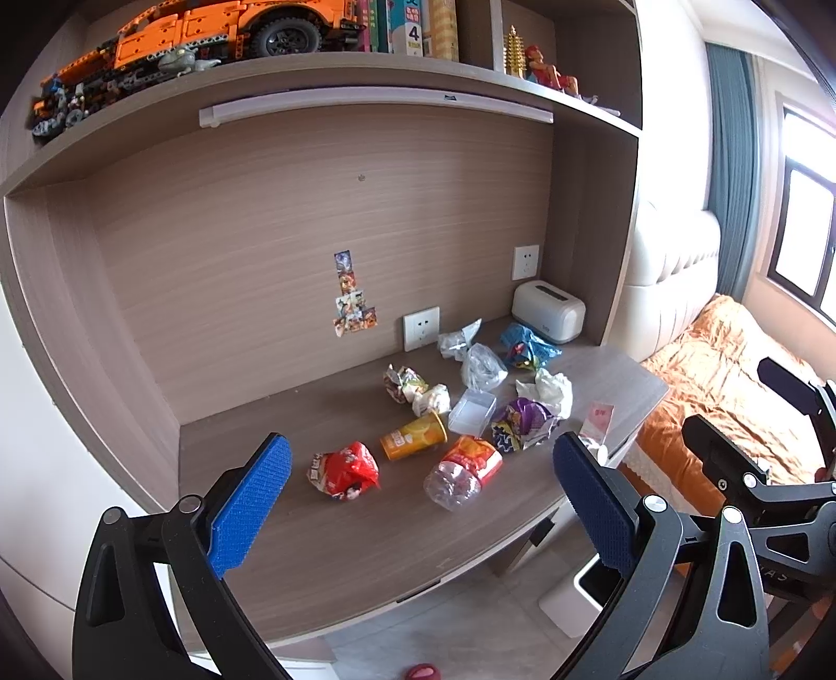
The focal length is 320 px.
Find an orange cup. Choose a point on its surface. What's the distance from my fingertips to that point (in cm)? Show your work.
Where the fingertips would meet: at (417, 434), depth ~ 13.1 cm
Orange cup: at (413, 437), depth ~ 44.4 cm
Ahead = object depth - fingertip depth = 44.4 - 13.1 = 31.3 cm
Right of the fingertips ~ -0.7 cm
Down from the fingertips ~ 8.8 cm
Distance = sqrt(ahead**2 + right**2 + down**2) = sqrt(31.3**2 + (-0.7)**2 + 8.8**2) = 32.5 cm
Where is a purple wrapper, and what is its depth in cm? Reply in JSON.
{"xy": [522, 424], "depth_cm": 45.2}
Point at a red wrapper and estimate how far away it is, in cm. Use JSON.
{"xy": [345, 471], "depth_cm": 37.9}
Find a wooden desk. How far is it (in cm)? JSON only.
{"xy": [334, 555], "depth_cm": 33.5}
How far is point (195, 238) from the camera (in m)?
0.375
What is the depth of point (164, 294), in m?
0.384
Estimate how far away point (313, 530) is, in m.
0.362
